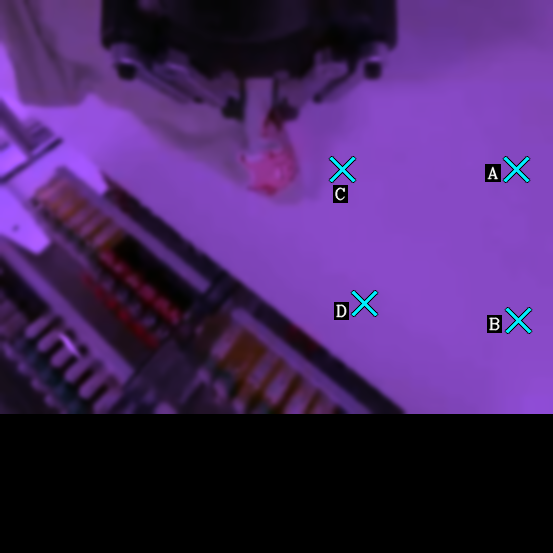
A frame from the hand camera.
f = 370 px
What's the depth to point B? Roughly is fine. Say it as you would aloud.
two hundred thirteen millimetres
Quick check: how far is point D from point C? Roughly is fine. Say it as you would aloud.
one hundred sixty millimetres
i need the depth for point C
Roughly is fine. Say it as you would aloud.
two hundred twenty-six millimetres
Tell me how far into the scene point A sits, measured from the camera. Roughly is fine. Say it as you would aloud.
one hundred fifty-two millimetres
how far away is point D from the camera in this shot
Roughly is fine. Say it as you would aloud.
three hundred thirty-five millimetres
